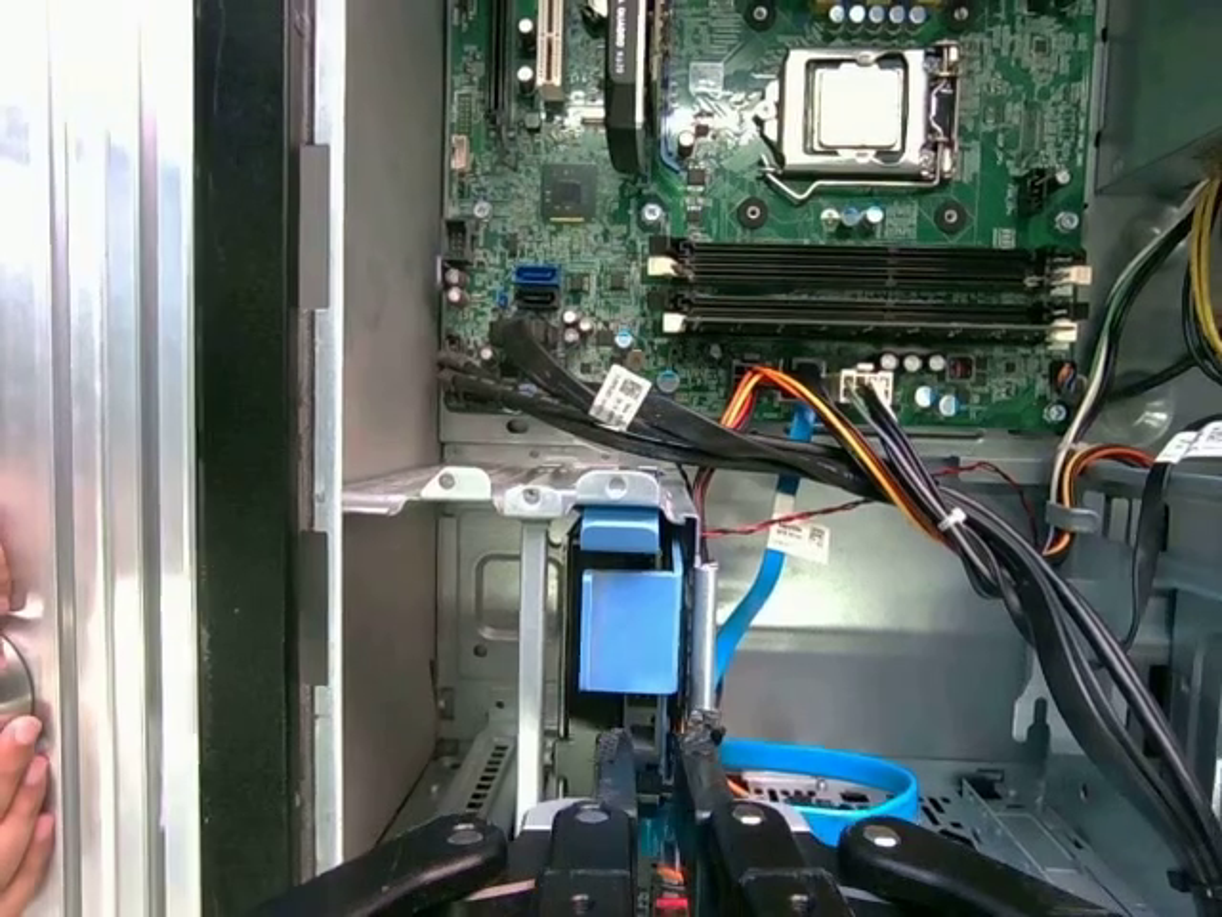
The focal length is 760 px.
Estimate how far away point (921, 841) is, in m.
0.101
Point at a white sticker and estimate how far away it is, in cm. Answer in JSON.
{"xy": [621, 396], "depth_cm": 22.6}
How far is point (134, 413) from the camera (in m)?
0.330
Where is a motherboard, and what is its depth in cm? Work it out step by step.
Position in the image: (821, 190)
Edge pixels: (448, 202), (1083, 216)
Apparent size = √((1083 − 448)² + (216 − 202)²) = 635 px
Actual size ≈ 24.2 cm
Distance = focal length × actual size / apparent size = 760 × 24.2 / 635 = 29.0 cm
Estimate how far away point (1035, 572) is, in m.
0.227
